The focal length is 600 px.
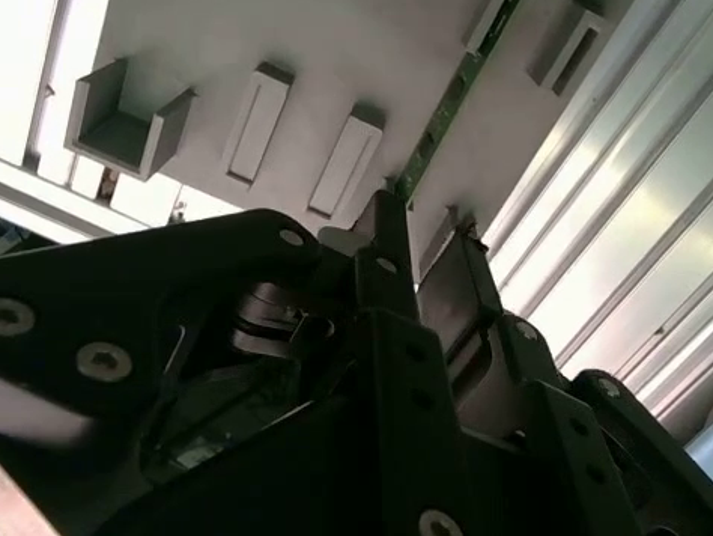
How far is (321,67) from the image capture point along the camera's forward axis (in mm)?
274

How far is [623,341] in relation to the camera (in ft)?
1.146

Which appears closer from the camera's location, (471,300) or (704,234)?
(471,300)

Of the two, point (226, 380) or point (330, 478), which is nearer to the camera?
point (330, 478)

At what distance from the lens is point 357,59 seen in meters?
0.272

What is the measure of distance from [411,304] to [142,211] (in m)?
0.256

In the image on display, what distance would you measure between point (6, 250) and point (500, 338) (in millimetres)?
1435

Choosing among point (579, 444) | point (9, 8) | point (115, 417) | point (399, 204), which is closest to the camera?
point (115, 417)

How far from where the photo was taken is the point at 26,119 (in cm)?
30.8

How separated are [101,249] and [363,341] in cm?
4.0

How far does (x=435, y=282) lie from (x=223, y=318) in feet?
0.213

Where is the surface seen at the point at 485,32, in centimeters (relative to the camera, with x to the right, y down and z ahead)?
(5.3, -9.6, 24.2)

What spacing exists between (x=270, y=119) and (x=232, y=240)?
19.1 cm

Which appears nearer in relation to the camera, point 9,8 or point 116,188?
point 9,8

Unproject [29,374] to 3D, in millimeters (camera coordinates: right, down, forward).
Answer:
(-35, 11, 65)

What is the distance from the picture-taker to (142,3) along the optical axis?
268mm

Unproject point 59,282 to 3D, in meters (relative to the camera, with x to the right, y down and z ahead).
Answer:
(-0.038, 0.002, 0.078)

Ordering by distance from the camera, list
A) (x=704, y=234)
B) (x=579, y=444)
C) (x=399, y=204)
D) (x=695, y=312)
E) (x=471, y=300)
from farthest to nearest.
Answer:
(x=695, y=312) → (x=704, y=234) → (x=399, y=204) → (x=471, y=300) → (x=579, y=444)

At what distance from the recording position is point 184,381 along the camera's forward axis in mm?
93

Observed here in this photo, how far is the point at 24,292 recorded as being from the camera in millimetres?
74

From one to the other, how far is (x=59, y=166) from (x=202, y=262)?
0.268 metres

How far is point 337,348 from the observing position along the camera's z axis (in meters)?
0.108

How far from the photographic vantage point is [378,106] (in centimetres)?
28.2
